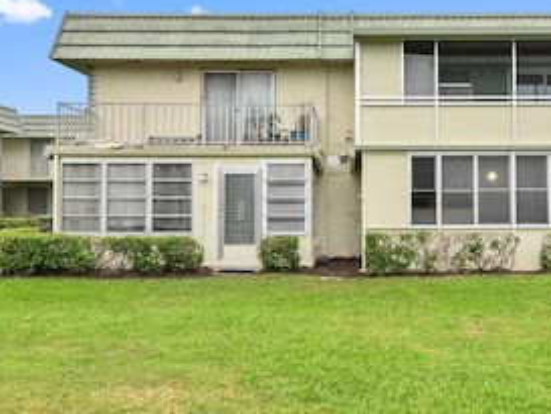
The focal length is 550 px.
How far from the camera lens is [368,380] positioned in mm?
5253

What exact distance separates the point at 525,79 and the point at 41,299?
11253 mm

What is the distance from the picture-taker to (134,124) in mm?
14689

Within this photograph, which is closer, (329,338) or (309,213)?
(329,338)

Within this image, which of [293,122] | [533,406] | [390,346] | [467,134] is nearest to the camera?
[533,406]

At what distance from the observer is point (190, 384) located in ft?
17.9

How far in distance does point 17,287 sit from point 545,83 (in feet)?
40.3

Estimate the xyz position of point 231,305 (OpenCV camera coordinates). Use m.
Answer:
(-0.63, 1.52, 8.98)

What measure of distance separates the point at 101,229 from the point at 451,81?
345 inches

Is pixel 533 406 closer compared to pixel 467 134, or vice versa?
pixel 533 406

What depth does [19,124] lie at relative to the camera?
97.2 ft

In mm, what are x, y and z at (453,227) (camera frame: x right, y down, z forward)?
(4022, 437, 11997)

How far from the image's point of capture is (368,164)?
12.3 metres

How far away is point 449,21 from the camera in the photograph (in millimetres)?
13153

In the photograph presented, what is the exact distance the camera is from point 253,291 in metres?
10.2

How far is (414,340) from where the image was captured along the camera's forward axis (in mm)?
6675

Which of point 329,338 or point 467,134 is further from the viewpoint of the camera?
point 467,134

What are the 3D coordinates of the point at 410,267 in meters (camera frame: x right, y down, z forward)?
(2.99, 1.30, 11.83)

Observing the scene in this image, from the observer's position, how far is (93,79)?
1504 cm

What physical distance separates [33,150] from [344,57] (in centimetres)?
2158

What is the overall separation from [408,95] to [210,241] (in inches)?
221

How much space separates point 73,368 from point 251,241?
7054 millimetres

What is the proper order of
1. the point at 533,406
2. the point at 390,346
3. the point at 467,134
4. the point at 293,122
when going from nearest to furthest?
the point at 533,406
the point at 390,346
the point at 467,134
the point at 293,122
